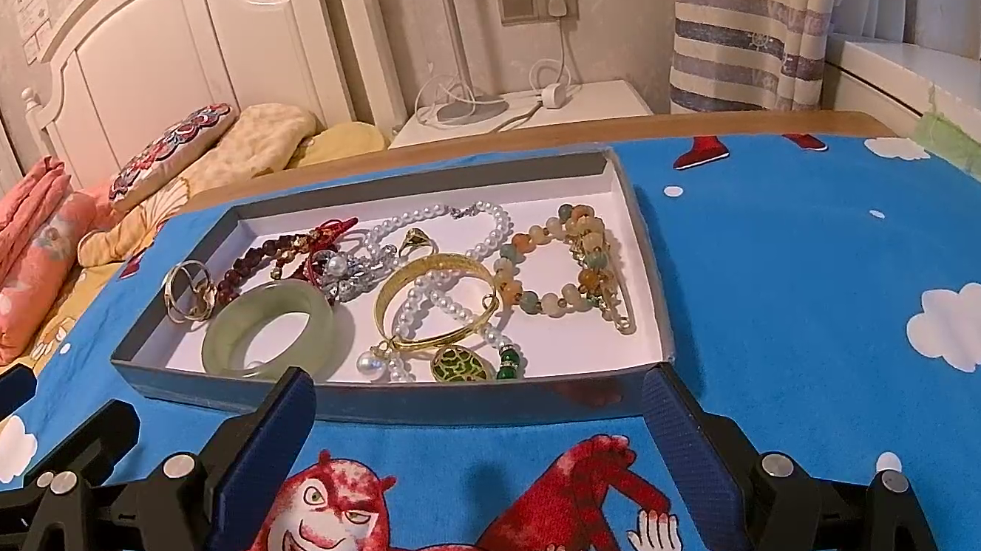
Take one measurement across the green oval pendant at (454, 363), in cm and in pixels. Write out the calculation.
Actual size ≈ 2.4 cm
Edge pixels: (431, 363), (488, 363)
Size in the image = 488 − 431 = 57 px
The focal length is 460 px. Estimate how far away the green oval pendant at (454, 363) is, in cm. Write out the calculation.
Distance from the camera = focal length × actual size / size in the image = 460 × 2.4 / 57 = 19.4 cm
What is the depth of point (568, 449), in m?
0.16
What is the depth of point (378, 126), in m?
1.05
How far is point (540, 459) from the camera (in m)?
0.16
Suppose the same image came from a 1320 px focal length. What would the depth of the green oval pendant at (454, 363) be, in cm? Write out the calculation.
Distance from the camera = focal length × actual size / size in the image = 1320 × 2.4 / 57 = 55.6 cm
